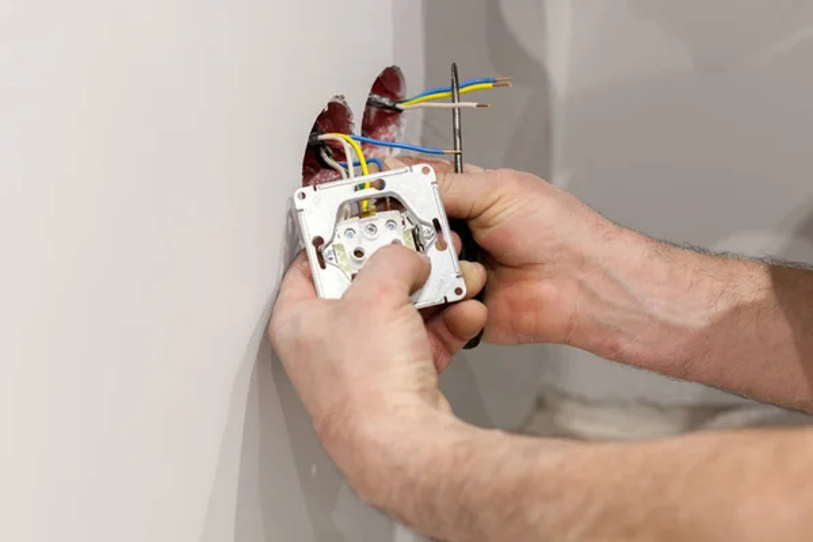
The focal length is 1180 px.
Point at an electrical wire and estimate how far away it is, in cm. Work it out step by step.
Position in the image: (401, 145)
Endpoints: (350, 136), (455, 153)
Size in pixels = sqrt((455 - 350)**2 + (153 - 136)**2) = 106 px
Actual size ~ 5.1 cm
Distance from the camera = focal length * actual size / size in pixels = 1180 * 5.1 / 106 = 56.8 cm
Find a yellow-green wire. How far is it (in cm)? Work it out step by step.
Position in the image: (447, 94)
Endpoints: (400, 105), (493, 84)
Size in pixels = sqrt((493 - 400)**2 + (105 - 84)**2) = 95 px
Actual size ~ 4.7 cm
Distance from the camera = focal length * actual size / size in pixels = 1180 * 4.7 / 95 = 58.4 cm
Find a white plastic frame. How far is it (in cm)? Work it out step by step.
Position in the image: (412, 198)
Endpoints: (294, 202), (454, 251)
Size in pixels = sqrt((454 - 294)**2 + (251 - 202)**2) = 167 px
Actual size ~ 7.4 cm
Distance from the camera = focal length * actual size / size in pixels = 1180 * 7.4 / 167 = 52.3 cm
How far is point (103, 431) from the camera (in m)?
0.411
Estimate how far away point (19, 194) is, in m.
0.378
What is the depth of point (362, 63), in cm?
57.3
